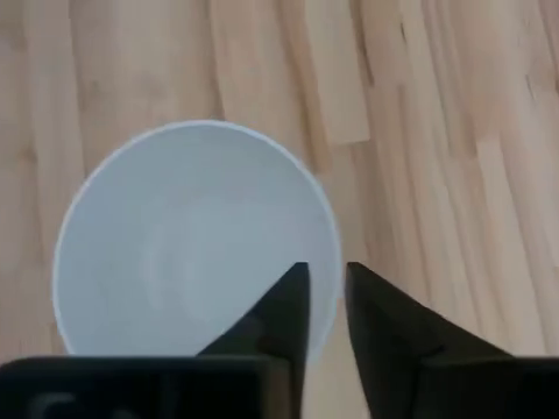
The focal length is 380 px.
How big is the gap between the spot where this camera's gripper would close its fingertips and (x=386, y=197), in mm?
250

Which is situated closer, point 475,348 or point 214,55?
point 475,348

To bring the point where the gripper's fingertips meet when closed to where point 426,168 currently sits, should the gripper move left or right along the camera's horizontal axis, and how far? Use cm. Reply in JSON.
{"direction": "right", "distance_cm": 12.1}

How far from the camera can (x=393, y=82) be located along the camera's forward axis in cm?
35.5

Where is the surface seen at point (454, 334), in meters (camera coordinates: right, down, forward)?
(0.031, 0.022, 0.064)

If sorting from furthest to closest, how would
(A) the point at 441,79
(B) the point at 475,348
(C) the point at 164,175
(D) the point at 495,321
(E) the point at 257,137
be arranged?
(A) the point at 441,79, (D) the point at 495,321, (C) the point at 164,175, (E) the point at 257,137, (B) the point at 475,348

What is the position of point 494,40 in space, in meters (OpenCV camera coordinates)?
(0.208, -0.164, 0.354)

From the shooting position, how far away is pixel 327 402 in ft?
1.070

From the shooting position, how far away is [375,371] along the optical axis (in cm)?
7.9

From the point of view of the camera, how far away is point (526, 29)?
353mm

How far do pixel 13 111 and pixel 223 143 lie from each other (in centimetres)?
28.8

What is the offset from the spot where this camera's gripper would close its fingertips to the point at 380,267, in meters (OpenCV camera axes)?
(0.075, 0.033, 0.228)

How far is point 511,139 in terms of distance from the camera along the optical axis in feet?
1.123

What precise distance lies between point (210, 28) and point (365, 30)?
150mm

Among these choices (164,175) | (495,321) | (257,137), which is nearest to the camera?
(257,137)

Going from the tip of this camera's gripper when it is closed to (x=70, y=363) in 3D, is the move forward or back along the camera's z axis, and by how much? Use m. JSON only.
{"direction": "back", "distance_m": 0.072}

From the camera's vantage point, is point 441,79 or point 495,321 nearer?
point 495,321

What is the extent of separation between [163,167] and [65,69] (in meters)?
0.242

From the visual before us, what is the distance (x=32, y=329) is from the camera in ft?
1.146

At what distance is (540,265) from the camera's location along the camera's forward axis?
0.328m

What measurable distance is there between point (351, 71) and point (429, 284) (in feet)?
0.692

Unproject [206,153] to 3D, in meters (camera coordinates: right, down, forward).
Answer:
(-0.040, -0.031, 0.210)

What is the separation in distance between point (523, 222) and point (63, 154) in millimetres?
433

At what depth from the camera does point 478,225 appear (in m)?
0.335

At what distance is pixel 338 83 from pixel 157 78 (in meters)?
0.173

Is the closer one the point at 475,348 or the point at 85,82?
the point at 475,348

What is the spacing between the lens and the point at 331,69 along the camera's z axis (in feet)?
1.179
